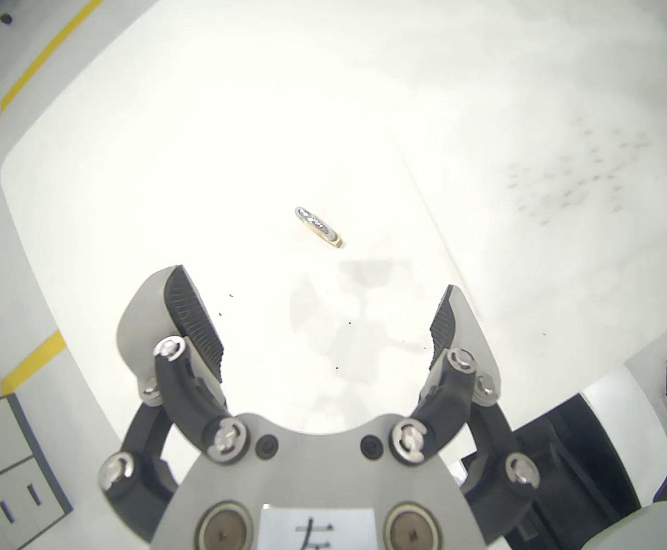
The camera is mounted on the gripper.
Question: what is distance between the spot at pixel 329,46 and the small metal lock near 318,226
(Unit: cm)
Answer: Going straight from the spot at pixel 329,46 to the small metal lock near 318,226 covers 18.5 centimeters.

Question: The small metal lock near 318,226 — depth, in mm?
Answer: The range from the camera to the small metal lock near 318,226 is 209 millimeters.

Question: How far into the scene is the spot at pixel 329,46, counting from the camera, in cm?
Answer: From the viewpoint of this photo, the spot at pixel 329,46 is 23.2 centimeters away.

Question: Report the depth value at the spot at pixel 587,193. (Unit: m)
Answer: The distance between the lens and the spot at pixel 587,193 is 0.205 meters.

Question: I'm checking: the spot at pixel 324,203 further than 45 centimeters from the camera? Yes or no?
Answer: No.

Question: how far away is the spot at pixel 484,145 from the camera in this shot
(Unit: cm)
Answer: Along the camera's viewing axis, the spot at pixel 484,145 is 21.6 centimeters out.

